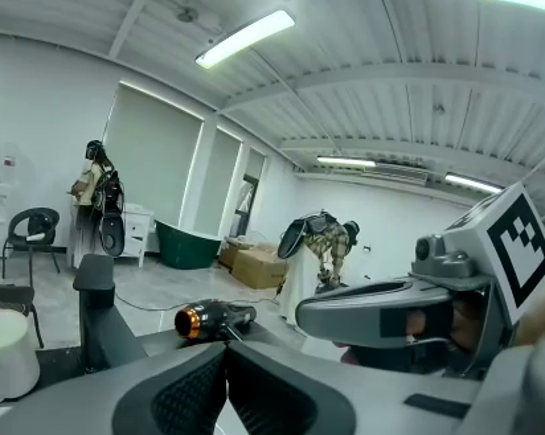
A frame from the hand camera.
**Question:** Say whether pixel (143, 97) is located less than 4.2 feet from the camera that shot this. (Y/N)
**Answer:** N.

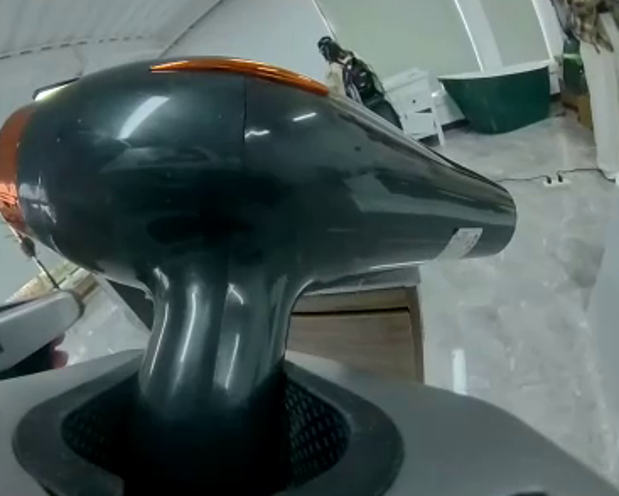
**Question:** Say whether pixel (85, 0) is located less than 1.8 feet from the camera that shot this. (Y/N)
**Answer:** N.

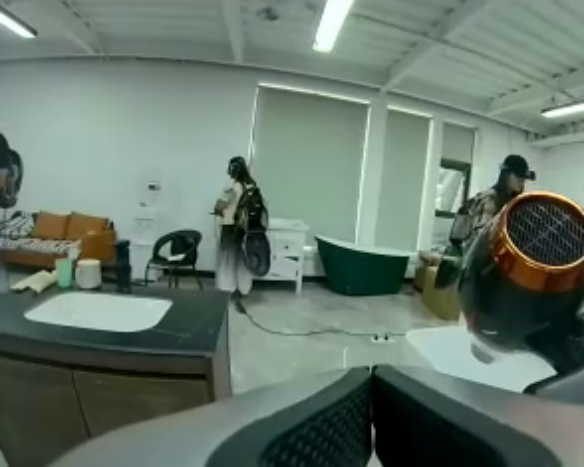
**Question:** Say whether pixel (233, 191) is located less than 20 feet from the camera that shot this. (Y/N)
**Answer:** Y.

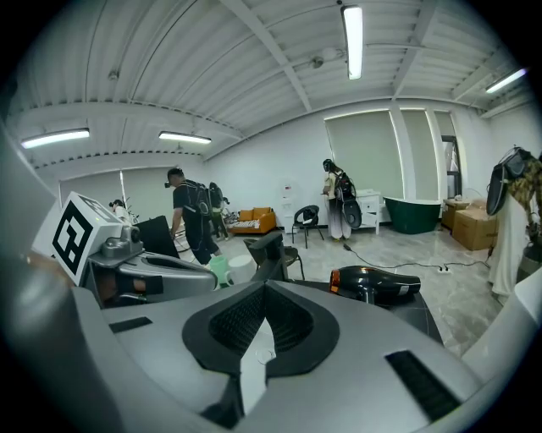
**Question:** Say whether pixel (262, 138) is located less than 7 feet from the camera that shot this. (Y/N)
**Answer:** N.

